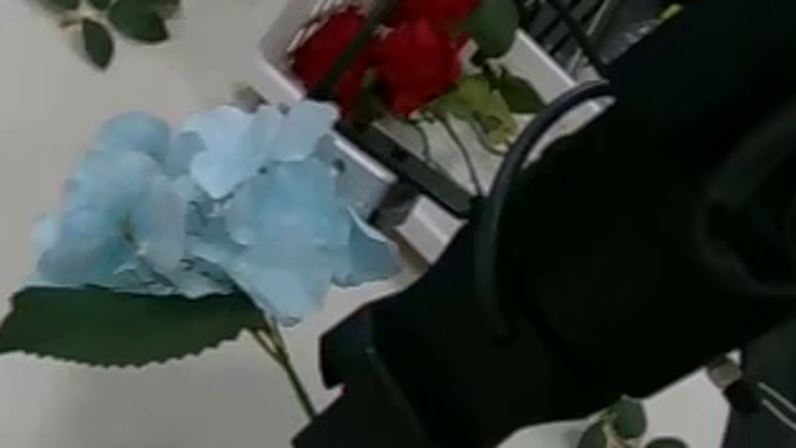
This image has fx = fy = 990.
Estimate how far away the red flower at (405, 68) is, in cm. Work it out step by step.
Actual size ≈ 7.1 cm
Opposite edges: (378, 86), (452, 39)
Apparent size = √((452 − 378)² + (86 − 39)²) = 88 px
Depth = focal length × actual size ÷ apparent size = 990 × 7.1 ÷ 88 = 79.9 cm
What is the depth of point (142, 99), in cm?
71.1
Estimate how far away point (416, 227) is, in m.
0.749
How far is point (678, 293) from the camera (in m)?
0.278
